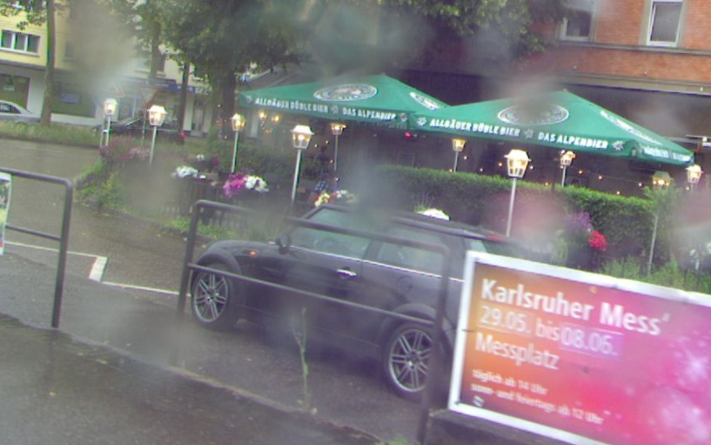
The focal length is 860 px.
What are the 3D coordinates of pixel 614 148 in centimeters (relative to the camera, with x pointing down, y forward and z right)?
(-108, 1268, 395)

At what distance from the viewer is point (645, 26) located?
24.8m

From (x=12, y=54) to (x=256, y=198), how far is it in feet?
159

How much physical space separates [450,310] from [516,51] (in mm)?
16780

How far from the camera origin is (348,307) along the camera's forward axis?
24.4 feet

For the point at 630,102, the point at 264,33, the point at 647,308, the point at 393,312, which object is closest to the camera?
the point at 393,312

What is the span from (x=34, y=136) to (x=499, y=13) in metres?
23.8

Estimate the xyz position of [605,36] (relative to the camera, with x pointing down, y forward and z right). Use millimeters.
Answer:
(-5530, 25583, 7727)

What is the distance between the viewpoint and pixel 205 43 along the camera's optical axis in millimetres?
21504

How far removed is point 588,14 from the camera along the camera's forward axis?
1261 inches

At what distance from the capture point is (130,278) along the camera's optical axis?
1141 cm

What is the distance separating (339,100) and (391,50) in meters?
10.7

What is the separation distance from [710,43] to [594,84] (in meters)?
3.66

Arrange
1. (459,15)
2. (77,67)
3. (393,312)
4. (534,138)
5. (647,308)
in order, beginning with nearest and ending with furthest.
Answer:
(393,312) < (647,308) < (534,138) < (459,15) < (77,67)

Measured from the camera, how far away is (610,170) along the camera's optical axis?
1003 inches

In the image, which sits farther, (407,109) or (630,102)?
(630,102)

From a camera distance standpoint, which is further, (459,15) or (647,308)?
(459,15)

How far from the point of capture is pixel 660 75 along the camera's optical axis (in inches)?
968

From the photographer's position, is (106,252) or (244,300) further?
(106,252)

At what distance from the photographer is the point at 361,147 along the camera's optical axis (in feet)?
81.7

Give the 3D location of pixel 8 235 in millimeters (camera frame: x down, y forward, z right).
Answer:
(83, 6989, -2628)

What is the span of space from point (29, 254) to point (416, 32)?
484 inches

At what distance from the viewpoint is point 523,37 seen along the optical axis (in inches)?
902
